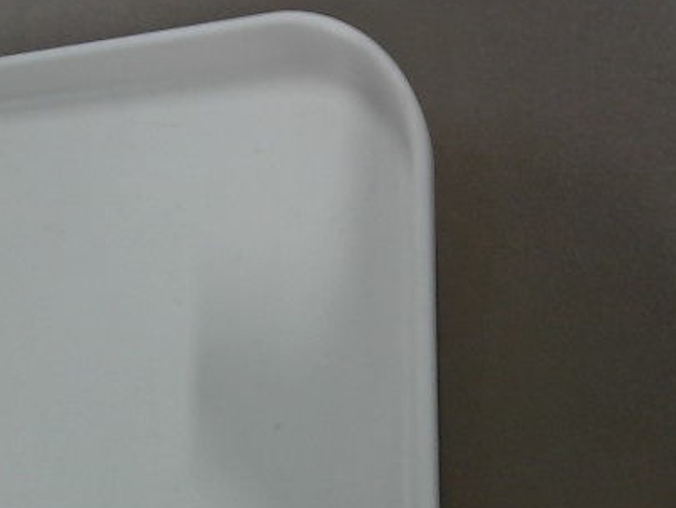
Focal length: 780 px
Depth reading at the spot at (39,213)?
8.6 in
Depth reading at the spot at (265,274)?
7.6 in
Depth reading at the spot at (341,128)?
7.5 in
